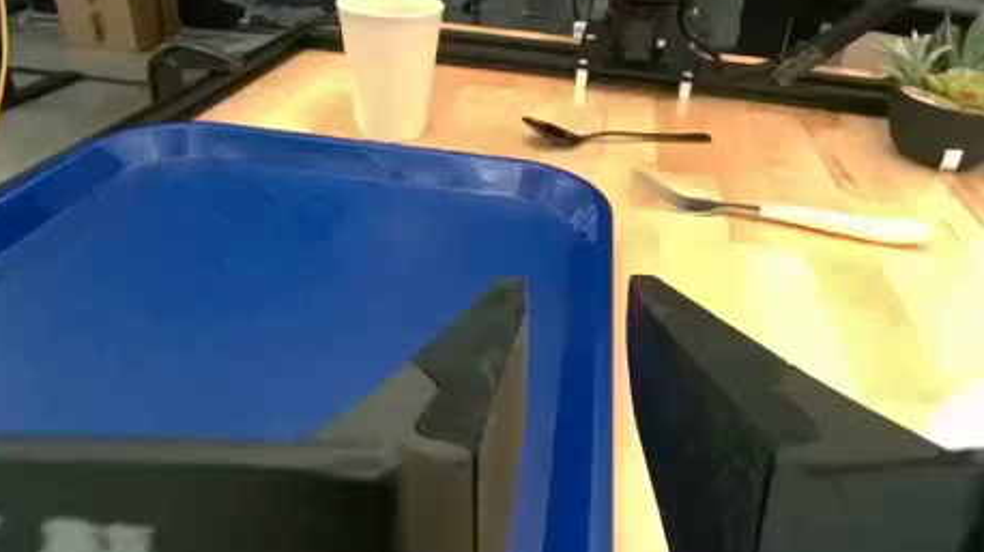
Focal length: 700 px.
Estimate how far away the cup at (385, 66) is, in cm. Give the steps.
Actual span ≈ 6.8 cm
Endpoints: (351, 66), (435, 66)
Span in the image = 435 - 351 = 84 px
Depth = focal length · actual span / span in the image = 700 · 6.8 / 84 = 56.7 cm
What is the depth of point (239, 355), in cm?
33.8
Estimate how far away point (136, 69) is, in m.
3.178
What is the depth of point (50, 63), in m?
3.148
